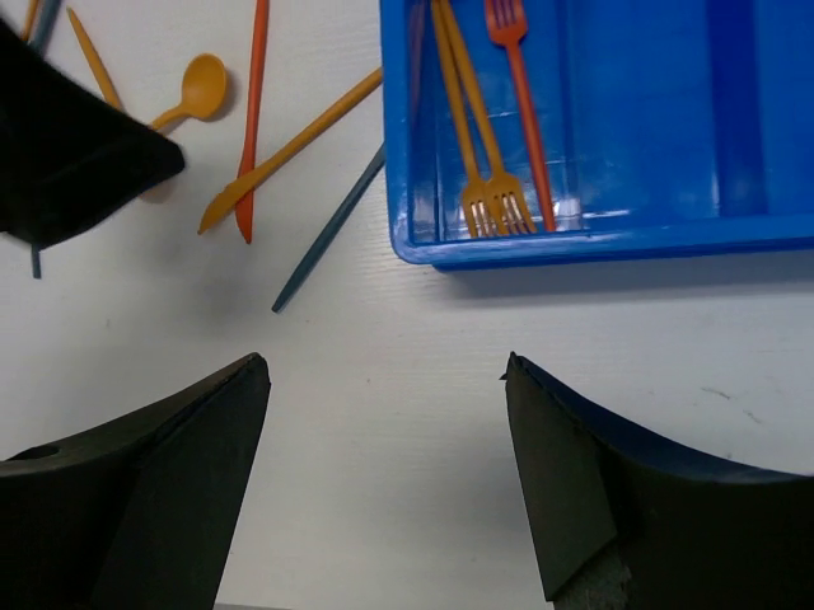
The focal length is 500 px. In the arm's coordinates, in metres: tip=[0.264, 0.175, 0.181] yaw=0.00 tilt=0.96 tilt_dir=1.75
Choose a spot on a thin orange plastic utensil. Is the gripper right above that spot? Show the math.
Thin orange plastic utensil: pixel (244, 212)
Where the gripper would land: (463, 352)
Error right in the image ~ -0.155 m
Error up in the image ~ 0.096 m
Image right, in the arm's axes = (cos(yaw), sin(yaw)) = (cos(0.00), sin(0.00)) = (1.000, 0.000)
Image up, in the arm's axes = (-sin(yaw), cos(yaw)) = (0.000, 1.000)
Move = error right * image right + error up * image up = -0.155 * (1.000, 0.000) + 0.096 * (0.000, 1.000) = (-0.155, 0.096) m
Goal = tip + move = (0.264, 0.175) + (-0.155, 0.096) = (0.109, 0.271) m
Distance to move = sqrt((-0.155)**2 + 0.096**2) = 0.182 m
Lined up (within 0.02 m)? 0.182 >= 0.02, so no
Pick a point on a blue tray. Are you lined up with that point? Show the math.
Blue tray: pixel (674, 104)
Where the gripper would land: (463, 352)
Error right in the image ~ 0.123 m
Error up in the image ~ 0.145 m
Image right, in the arm's axes = (cos(yaw), sin(yaw)) = (cos(0.00), sin(0.00)) = (1.000, 0.000)
Image up, in the arm's axes = (-sin(yaw), cos(yaw)) = (0.000, 1.000)
Move = error right * image right + error up * image up = 0.123 * (1.000, 0.000) + 0.145 * (0.000, 1.000) = (0.123, 0.145) m
Goal = tip + move = (0.264, 0.175) + (0.123, 0.145) = (0.387, 0.320) m
Distance to move = sqrt(0.123**2 + 0.145**2) = 0.190 m
Lined up (within 0.02 m)? 0.190 >= 0.02, so no
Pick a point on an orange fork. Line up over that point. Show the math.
Orange fork: pixel (506, 22)
Where the gripper would land: (463, 352)
Error right in the image ~ 0.028 m
Error up in the image ~ 0.203 m
Image right, in the arm's axes = (cos(yaw), sin(yaw)) = (cos(0.00), sin(0.00)) = (1.000, 0.000)
Image up, in the arm's axes = (-sin(yaw), cos(yaw)) = (0.000, 1.000)
Move = error right * image right + error up * image up = 0.028 * (1.000, 0.000) + 0.203 * (0.000, 1.000) = (0.028, 0.203) m
Goal = tip + move = (0.264, 0.175) + (0.028, 0.203) = (0.292, 0.378) m
Distance to move = sqrt(0.028**2 + 0.203**2) = 0.205 m
Lined up before moving (within 0.02 m)? 0.205 >= 0.02, so no
